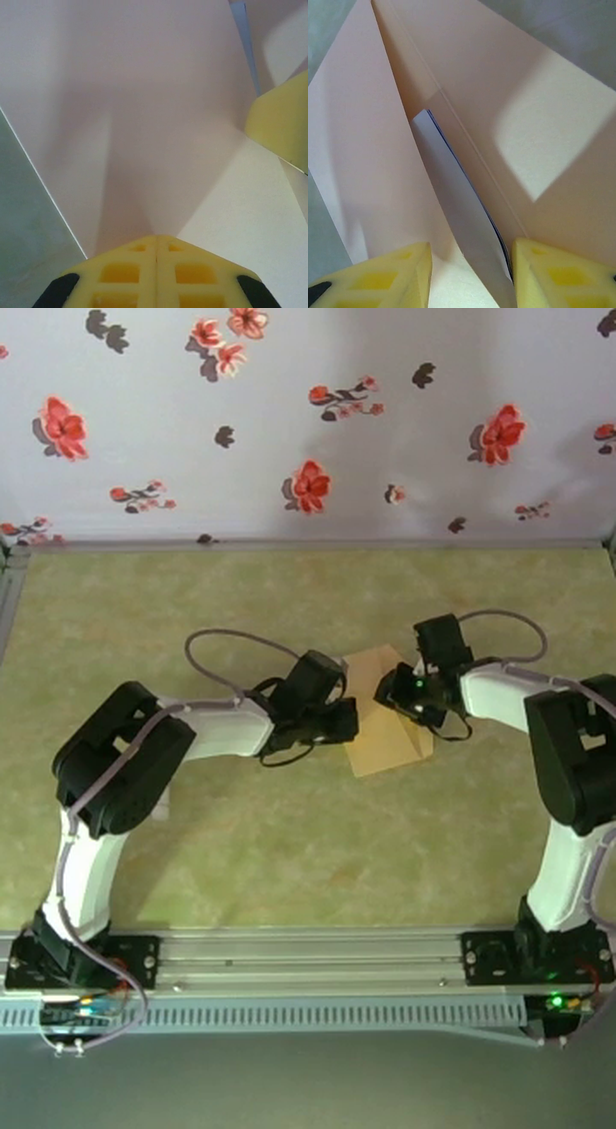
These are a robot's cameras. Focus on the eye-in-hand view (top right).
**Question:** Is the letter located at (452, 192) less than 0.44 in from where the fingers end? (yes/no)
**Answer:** no

